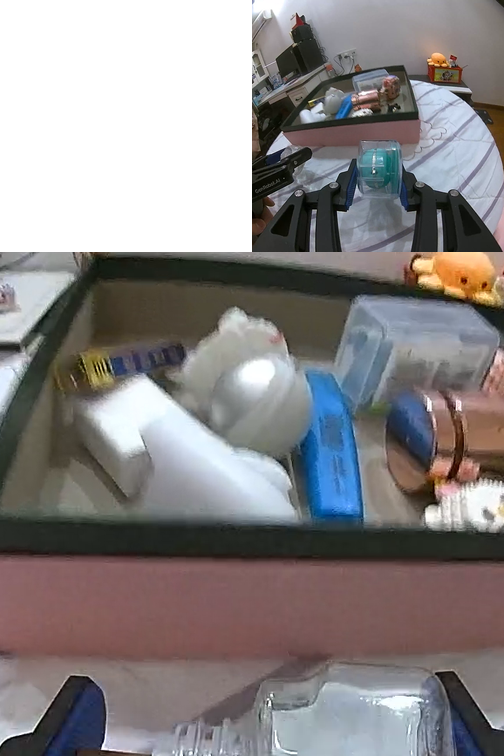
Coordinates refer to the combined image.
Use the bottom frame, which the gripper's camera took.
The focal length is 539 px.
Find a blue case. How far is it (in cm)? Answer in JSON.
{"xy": [336, 460], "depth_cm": 22.6}
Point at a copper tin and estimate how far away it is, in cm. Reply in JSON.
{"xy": [453, 438], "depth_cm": 21.3}
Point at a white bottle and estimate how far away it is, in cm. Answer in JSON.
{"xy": [183, 465], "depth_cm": 15.2}
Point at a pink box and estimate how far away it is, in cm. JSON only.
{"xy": [323, 591], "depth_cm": 14.7}
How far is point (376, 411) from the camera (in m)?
0.28
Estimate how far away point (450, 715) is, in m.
0.10
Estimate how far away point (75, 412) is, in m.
0.22
